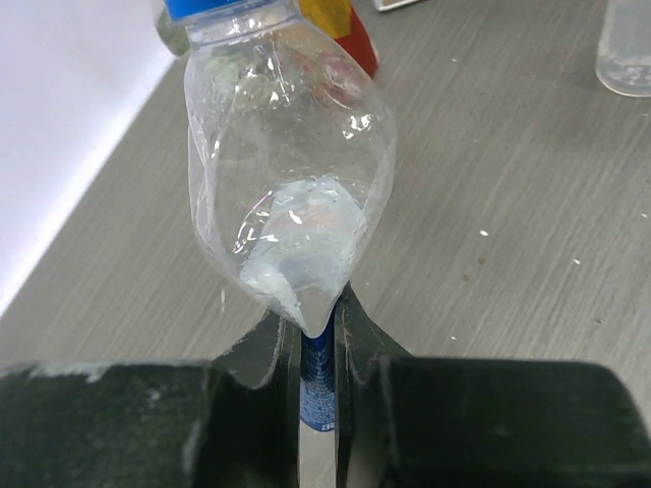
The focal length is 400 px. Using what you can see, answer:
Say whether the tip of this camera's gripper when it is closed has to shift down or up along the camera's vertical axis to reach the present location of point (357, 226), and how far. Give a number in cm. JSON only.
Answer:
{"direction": "up", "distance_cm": 2.3}

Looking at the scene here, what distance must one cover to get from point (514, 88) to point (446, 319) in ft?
0.649

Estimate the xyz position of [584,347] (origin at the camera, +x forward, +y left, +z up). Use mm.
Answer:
(242, -158, -62)

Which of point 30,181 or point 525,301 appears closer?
point 525,301

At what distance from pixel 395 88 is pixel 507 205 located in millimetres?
162

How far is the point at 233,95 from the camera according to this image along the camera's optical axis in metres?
0.100

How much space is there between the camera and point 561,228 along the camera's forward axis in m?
0.271

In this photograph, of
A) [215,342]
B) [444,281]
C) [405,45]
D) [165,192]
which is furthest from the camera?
[165,192]

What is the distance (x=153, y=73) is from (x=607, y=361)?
0.648 m

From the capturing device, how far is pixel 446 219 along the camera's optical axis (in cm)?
31.0

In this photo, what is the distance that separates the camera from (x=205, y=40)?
3.92 inches

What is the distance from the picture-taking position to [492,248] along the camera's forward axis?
28.7cm

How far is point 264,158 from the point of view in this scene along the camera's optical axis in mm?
100

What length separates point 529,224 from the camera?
0.281m

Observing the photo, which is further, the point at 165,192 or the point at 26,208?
the point at 26,208

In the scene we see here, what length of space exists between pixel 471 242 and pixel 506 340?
7.4 centimetres

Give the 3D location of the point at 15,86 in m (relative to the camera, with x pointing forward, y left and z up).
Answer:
(0.487, 0.383, 0.197)

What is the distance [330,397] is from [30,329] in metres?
0.533

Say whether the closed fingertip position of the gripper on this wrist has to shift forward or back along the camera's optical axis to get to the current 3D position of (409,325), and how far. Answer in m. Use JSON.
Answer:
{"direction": "forward", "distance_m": 0.144}

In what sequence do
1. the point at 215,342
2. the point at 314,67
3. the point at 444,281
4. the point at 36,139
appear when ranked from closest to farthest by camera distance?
the point at 314,67, the point at 444,281, the point at 215,342, the point at 36,139

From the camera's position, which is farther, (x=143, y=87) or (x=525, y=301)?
(x=143, y=87)

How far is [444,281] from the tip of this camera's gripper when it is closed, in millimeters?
170

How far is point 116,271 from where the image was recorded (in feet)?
1.522

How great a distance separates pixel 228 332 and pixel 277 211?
286mm

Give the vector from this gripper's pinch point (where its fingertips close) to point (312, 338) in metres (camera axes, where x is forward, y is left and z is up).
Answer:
(-0.041, 0.000, -0.007)

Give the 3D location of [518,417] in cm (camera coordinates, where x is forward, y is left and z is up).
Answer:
(3.1, -1.5, -1.4)

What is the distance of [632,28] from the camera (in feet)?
0.793
